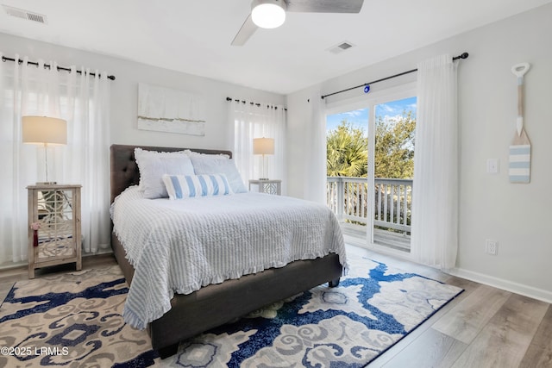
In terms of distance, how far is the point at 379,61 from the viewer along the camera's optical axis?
10.8ft

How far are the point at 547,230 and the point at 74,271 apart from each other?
4289 mm

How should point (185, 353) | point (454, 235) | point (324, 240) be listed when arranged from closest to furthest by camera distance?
point (185, 353) → point (324, 240) → point (454, 235)

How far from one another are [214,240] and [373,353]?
112 cm

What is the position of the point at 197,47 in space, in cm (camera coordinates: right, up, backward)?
(-90, 156, -296)

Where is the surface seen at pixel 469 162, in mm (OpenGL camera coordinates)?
(1917, 213, -2559)

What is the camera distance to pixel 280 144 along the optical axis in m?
4.67

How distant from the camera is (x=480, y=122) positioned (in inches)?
97.3

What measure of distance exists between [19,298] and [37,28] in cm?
253

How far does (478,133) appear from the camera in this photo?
2.49m

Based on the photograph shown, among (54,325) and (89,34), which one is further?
(89,34)

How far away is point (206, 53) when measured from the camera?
3096mm

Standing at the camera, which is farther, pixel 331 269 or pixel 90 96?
pixel 90 96

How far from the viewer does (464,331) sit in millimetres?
1677

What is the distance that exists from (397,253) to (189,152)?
2.92 metres

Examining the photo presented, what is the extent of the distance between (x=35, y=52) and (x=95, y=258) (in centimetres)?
235

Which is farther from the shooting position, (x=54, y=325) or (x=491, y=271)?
(x=491, y=271)

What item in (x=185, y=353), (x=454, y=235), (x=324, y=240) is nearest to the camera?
(x=185, y=353)

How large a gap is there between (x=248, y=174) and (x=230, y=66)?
1.64m

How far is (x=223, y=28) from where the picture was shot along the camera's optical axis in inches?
100

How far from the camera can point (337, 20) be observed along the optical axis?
2.39m

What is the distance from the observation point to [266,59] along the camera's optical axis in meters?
3.25

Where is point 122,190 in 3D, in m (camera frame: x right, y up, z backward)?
(-1.85, -0.07, -3.12)
